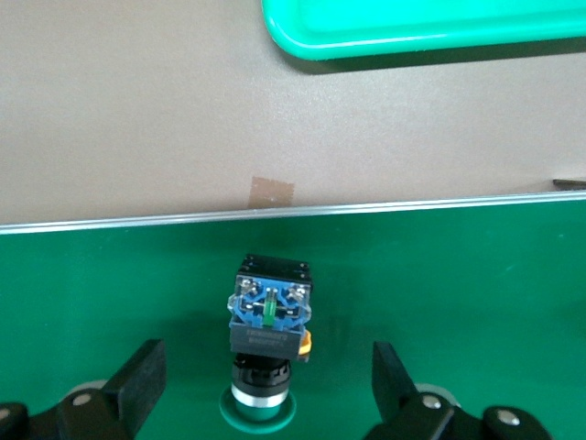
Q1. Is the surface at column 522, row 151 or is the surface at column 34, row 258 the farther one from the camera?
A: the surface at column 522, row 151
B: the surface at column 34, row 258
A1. A

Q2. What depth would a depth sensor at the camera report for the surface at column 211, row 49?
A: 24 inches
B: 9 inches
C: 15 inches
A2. B

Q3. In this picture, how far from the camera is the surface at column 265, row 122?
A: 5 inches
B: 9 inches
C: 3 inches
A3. B

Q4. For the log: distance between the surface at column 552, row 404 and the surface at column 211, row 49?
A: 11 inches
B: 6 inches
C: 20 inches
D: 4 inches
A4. A

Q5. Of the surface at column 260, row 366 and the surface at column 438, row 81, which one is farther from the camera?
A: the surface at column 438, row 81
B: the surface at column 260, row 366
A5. A

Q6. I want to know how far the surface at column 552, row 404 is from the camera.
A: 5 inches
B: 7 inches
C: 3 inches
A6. B

